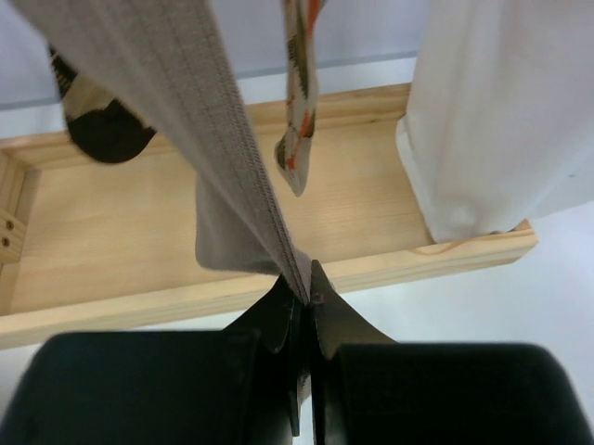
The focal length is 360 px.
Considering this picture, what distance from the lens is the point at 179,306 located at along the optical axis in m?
0.332

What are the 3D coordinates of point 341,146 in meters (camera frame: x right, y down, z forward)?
(0.050, -0.099, 0.466)

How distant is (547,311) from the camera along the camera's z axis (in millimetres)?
362

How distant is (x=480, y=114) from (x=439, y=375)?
0.345 metres

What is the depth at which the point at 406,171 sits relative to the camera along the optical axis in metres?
0.442

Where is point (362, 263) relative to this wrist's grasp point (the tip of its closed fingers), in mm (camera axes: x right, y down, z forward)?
(56, 19, 190)

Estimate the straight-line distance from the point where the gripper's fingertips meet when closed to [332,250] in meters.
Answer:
0.250

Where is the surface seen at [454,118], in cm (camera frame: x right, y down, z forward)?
(15.2, -10.5, 36.0)

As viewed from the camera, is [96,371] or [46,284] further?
[46,284]

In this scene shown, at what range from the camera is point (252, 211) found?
0.315ft

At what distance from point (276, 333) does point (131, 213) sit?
1.310ft

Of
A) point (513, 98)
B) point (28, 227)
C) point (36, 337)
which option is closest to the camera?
point (513, 98)

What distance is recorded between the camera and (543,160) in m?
0.260

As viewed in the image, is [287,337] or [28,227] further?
[28,227]

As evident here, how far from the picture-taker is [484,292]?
374 millimetres

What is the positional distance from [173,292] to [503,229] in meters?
0.310

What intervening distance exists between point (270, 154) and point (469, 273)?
270mm

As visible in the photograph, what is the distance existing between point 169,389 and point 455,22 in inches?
14.99

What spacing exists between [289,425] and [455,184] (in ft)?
1.143

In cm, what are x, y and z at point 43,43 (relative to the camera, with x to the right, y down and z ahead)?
(-34.6, -24.1, 48.0)

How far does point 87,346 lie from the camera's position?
0.112 ft

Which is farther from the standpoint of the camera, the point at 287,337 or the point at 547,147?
the point at 547,147

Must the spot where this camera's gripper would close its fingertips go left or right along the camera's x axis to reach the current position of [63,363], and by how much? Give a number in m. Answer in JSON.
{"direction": "left", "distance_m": 0.023}

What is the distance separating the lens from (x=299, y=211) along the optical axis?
1.382ft

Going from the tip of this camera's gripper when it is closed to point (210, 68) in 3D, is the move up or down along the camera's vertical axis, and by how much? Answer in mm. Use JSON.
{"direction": "up", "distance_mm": 52}

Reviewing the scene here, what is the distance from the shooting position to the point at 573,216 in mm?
414

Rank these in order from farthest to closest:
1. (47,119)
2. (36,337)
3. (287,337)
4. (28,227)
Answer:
1. (47,119)
2. (28,227)
3. (36,337)
4. (287,337)
